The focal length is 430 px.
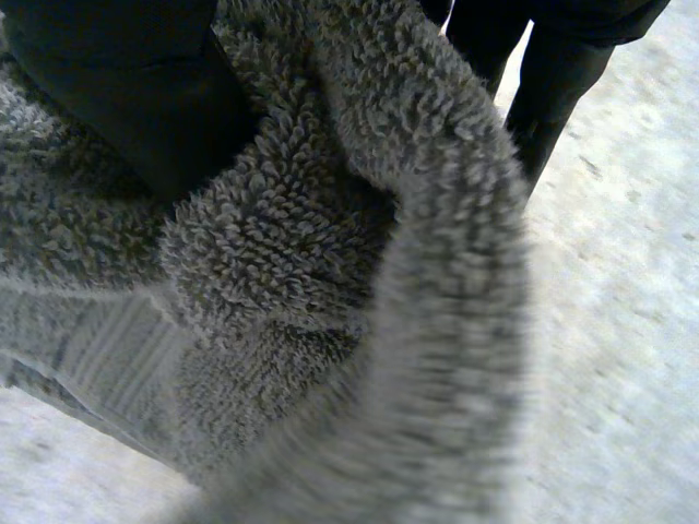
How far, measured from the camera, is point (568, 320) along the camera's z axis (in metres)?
0.577

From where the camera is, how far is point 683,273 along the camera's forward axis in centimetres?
61.4

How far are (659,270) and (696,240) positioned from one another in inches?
3.28

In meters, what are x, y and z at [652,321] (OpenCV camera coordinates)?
(0.426, 0.087, 0.591)

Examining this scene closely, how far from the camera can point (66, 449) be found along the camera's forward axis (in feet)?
1.549

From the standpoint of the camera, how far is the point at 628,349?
577 mm

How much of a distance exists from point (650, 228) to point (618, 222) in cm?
5.0

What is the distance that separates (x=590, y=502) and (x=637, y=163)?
48.4 centimetres

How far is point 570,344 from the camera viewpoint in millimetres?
569

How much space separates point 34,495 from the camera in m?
0.459

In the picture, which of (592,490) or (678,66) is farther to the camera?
(678,66)

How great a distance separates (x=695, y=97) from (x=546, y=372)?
0.524 metres

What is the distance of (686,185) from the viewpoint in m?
0.649

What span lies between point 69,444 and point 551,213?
2.205 ft

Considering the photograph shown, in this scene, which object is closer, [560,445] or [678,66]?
[560,445]

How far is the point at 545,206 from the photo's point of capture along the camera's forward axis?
24.06 inches

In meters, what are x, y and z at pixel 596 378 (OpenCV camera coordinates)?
(0.332, 0.158, 0.563)

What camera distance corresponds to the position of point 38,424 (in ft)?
1.556

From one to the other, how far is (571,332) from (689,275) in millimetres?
211

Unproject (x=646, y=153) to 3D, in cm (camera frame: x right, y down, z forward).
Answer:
(46.0, -16.1, 65.3)
